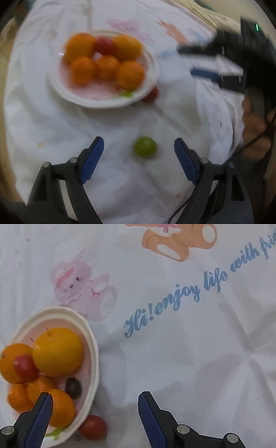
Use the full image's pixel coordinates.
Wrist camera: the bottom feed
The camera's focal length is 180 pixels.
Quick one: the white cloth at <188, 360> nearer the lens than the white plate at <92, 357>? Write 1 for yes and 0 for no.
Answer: 1
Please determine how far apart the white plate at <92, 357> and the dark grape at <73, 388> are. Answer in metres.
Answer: I get 0.048 metres.
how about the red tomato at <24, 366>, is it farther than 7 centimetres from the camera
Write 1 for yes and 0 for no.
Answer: 1
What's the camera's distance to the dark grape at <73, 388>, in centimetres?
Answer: 19.7 centimetres or so.
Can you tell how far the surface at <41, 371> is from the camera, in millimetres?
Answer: Its depth is about 185 millimetres.
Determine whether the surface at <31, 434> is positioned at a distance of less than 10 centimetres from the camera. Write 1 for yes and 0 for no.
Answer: 1
